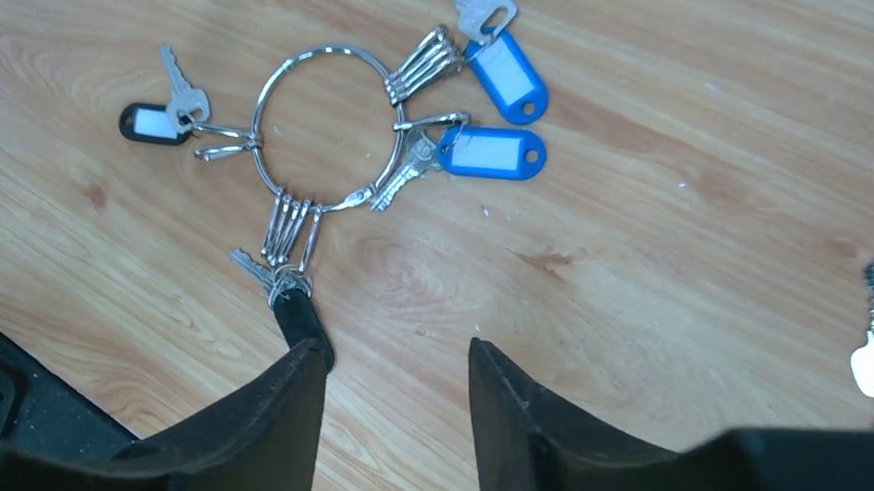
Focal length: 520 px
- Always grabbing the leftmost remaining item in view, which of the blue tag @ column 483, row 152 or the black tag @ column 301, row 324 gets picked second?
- The blue tag.
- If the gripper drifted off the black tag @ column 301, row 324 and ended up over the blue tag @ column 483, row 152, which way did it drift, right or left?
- Right.
